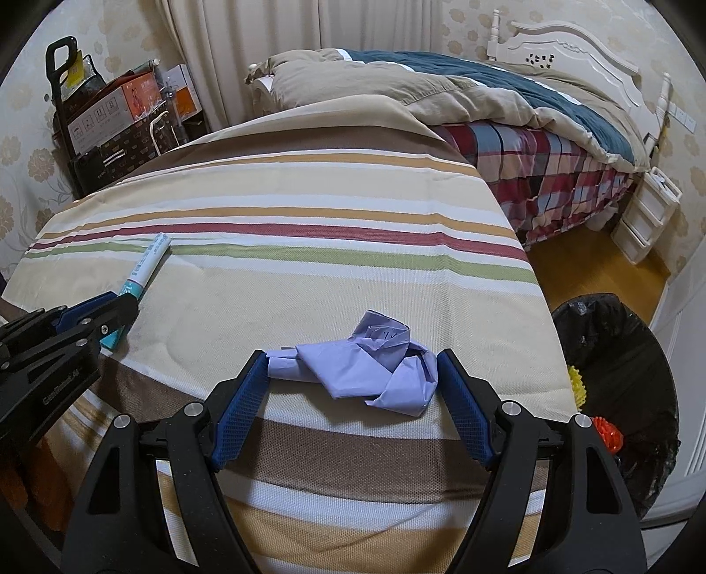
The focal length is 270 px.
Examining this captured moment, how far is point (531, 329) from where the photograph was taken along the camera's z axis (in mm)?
126

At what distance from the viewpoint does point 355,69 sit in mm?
392

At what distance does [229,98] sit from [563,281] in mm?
2172

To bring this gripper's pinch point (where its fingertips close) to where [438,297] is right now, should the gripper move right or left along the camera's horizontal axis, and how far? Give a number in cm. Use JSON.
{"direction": "right", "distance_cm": 4.4}

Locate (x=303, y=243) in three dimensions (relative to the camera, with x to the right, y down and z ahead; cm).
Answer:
(-3.2, -2.6, 17.1)

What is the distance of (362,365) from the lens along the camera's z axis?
4.00 inches

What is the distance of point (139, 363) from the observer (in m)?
0.118

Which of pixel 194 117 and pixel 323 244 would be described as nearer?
pixel 323 244

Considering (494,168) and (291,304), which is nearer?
(291,304)

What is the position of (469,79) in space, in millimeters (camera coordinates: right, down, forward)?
(195, -348, 334)

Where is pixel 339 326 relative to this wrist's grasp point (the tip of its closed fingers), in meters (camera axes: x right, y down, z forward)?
(-0.009, -0.016, 0.004)

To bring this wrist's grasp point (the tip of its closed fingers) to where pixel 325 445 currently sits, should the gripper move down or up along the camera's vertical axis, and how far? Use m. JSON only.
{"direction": "down", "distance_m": 0.030}

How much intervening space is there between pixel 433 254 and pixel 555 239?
135.8 centimetres

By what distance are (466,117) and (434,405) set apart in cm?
42.9

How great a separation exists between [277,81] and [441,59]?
43.91 inches

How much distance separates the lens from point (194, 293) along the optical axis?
150 millimetres

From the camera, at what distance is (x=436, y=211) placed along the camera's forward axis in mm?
187

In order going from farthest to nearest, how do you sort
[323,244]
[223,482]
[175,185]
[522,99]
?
[522,99], [175,185], [323,244], [223,482]

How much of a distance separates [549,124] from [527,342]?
0.582 m

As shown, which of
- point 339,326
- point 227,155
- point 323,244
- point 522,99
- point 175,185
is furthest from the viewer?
point 522,99

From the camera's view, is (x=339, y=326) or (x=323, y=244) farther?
(x=323, y=244)

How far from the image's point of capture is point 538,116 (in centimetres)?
39.2

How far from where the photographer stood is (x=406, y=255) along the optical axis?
0.161 meters

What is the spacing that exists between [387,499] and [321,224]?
6.49 inches

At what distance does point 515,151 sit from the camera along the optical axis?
416 millimetres

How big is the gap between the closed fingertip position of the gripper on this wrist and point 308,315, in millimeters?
33

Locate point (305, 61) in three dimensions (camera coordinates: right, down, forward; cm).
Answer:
(-15.1, -68.9, 61.9)
